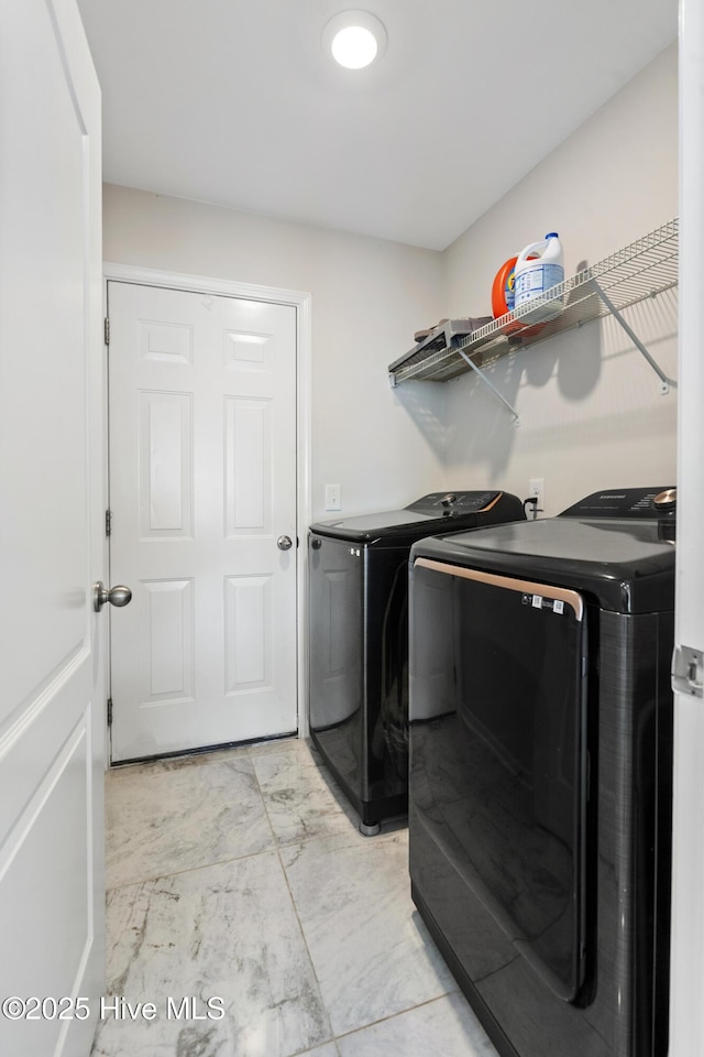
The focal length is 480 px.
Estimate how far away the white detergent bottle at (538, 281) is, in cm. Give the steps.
Endpoints: (546, 235), (545, 319)
Real size ~ 26.6 cm
Size in pixels = sqrt((546 - 545)**2 + (319 - 235)**2) = 84 px
Distance = focal length * real size / size in pixels = 480 * 26.6 / 84 = 152.0 cm
